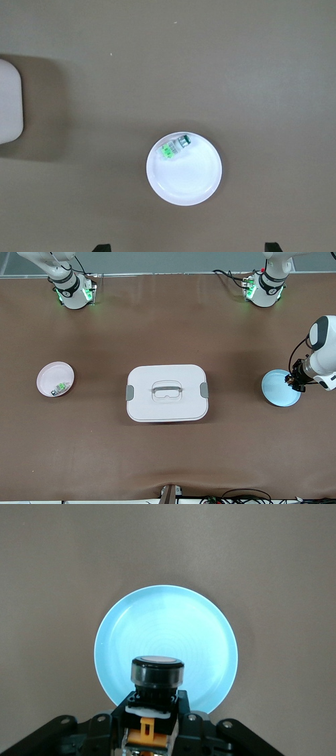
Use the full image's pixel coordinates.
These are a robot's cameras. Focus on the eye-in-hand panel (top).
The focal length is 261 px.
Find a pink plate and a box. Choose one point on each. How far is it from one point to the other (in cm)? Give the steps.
Pink plate: pixel (187, 183), depth ~ 65.2 cm
Box: pixel (3, 99), depth ~ 56.3 cm
Offset across the image ~ 44.3 cm
Depth offset = 65.2 - 56.3 = 8.9 cm
Total distance = sqrt(offset across the image**2 + depth offset**2) = sqrt(44.3**2 + 8.9**2) = 45.2 cm
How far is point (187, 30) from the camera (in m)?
0.587
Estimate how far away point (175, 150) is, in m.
0.612
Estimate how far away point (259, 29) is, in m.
0.577
